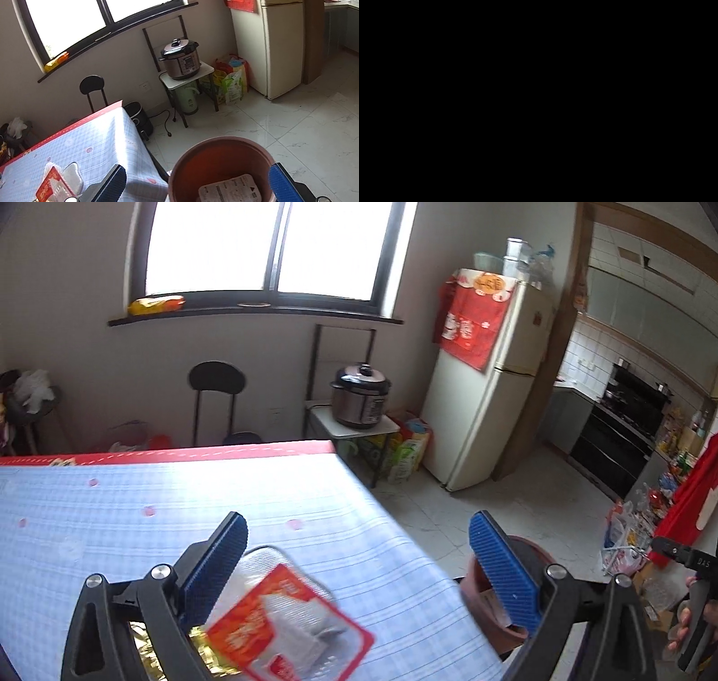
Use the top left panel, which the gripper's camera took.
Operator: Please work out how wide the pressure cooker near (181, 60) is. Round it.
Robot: 0.3 m.
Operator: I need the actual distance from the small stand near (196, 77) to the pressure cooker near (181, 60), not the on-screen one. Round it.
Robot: 0.2 m.
